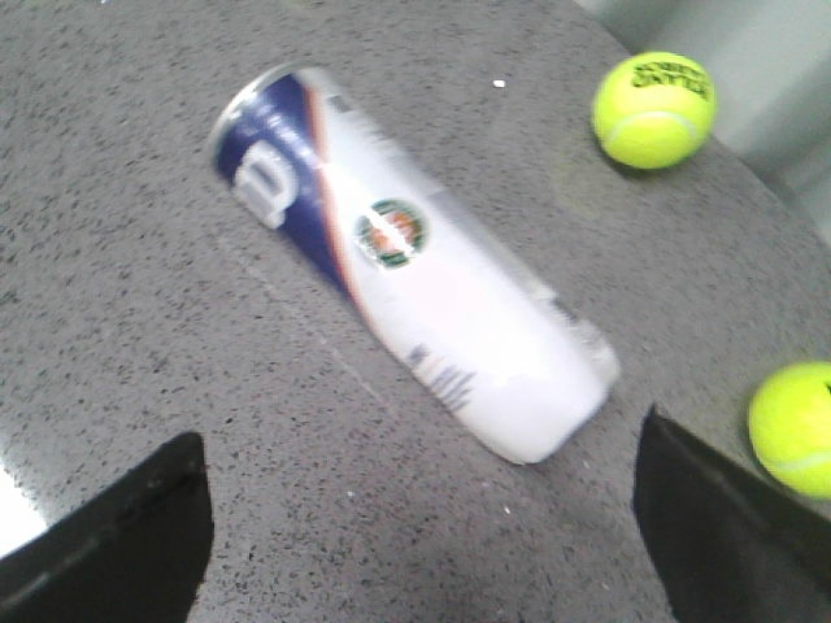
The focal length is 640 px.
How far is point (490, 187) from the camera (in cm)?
38.6
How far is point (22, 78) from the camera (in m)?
0.34
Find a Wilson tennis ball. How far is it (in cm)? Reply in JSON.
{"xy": [653, 110], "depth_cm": 36.3}
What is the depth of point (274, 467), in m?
0.30
